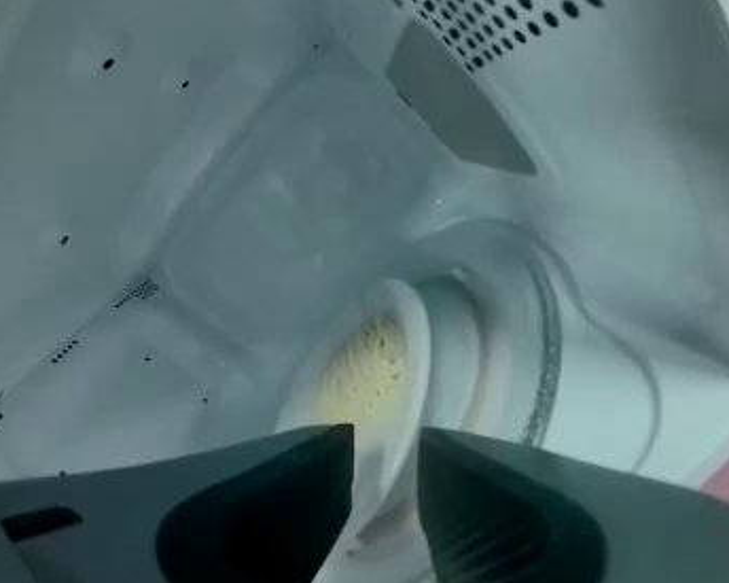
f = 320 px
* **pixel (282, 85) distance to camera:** 20.9 centimetres.
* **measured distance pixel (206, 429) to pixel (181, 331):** 9.7 centimetres.
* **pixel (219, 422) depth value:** 26.9 centimetres.
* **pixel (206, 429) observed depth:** 25.8 centimetres.
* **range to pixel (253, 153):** 24.3 centimetres.
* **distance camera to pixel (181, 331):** 29.4 centimetres.
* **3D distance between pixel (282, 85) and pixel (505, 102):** 19.3 centimetres.
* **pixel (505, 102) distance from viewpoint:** 7.9 centimetres.
